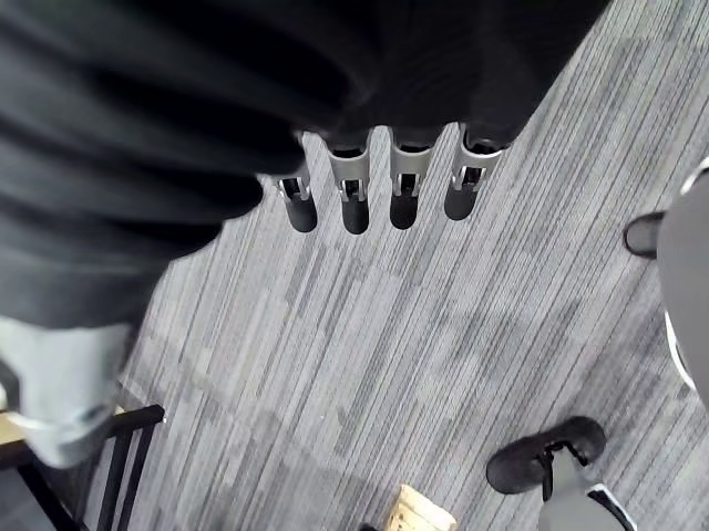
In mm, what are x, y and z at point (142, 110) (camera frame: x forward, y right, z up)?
(48, -29, 24)

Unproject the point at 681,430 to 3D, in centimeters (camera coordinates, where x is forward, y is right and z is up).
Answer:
(45.0, 46.3, -21.1)

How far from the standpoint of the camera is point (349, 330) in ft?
2.255

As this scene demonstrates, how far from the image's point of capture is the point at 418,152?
0.126 meters

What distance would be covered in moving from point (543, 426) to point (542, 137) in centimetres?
46.1

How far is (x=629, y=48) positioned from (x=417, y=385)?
2.050 feet

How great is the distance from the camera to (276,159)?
0.066 meters

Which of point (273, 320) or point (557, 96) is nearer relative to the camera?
point (557, 96)

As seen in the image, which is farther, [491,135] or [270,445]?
[270,445]

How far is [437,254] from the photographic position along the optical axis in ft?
1.999

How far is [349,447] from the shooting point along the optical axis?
0.677 meters

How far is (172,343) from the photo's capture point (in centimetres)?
92.7

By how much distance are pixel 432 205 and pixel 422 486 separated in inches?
20.28

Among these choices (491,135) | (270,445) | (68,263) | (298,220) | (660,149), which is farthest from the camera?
(270,445)

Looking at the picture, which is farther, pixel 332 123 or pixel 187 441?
pixel 187 441

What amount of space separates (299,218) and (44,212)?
0.105 m

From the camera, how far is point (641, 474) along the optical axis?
0.469 meters

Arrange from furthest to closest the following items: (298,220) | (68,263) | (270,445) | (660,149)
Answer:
(270,445) > (660,149) > (298,220) > (68,263)

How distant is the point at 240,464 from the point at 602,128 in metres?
0.971

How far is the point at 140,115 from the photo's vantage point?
0.159ft

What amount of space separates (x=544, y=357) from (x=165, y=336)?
3.019ft

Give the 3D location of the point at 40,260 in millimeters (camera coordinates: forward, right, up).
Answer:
(60, -56, 3)

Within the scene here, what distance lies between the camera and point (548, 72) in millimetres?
69
